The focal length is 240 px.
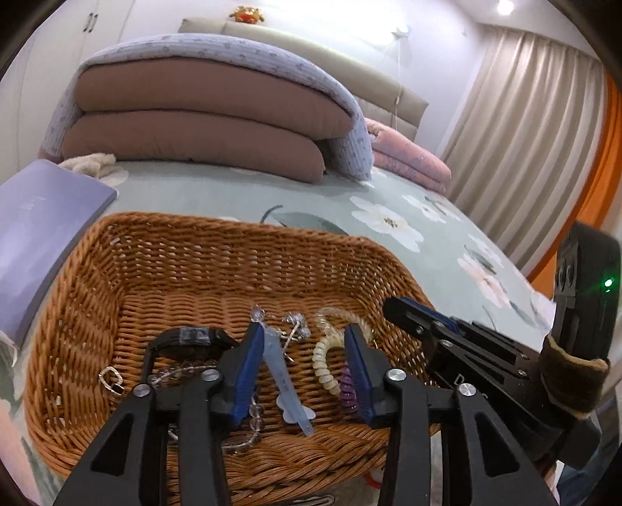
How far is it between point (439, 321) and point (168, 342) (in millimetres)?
159

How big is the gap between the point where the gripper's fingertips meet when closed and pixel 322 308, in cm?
9.5

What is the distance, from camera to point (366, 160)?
598mm

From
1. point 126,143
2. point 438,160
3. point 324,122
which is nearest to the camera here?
point 126,143

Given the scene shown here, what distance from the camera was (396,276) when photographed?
22.8cm

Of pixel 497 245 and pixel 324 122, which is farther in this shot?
pixel 497 245

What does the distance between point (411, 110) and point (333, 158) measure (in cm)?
145.1

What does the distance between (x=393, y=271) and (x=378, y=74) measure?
5.724 ft

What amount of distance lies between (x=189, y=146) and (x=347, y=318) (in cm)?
41.8

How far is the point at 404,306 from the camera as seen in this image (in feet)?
0.506

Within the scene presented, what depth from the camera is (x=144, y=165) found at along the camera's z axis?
1.165 feet

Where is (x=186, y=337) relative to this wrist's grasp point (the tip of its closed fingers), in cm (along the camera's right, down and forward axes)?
(-5.9, 0.0, -2.5)

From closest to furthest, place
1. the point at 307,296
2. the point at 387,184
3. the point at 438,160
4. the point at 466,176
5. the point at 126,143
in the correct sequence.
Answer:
the point at 307,296 → the point at 126,143 → the point at 387,184 → the point at 438,160 → the point at 466,176

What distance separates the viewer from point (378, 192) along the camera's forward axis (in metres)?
0.683

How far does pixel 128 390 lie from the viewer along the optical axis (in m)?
0.107

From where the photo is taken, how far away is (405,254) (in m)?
0.414

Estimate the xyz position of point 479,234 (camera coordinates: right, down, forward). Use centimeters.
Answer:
(86.7, -15.7, 96.4)

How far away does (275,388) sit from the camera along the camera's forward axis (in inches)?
5.80

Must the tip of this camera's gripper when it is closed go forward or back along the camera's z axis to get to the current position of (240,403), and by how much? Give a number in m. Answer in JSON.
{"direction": "back", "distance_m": 0.060}

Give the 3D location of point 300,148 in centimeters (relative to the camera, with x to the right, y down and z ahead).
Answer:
(-1.3, -25.8, 47.9)

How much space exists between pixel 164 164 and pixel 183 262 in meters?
0.332

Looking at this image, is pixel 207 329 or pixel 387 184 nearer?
pixel 207 329

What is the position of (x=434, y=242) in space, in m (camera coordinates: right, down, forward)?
(0.321, -0.060, 0.540)

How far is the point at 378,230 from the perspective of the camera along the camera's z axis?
452mm

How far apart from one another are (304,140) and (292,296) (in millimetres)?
404

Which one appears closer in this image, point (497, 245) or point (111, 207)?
point (111, 207)

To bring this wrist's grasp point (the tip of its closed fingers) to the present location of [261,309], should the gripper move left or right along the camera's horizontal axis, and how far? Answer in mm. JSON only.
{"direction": "left", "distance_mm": 35}
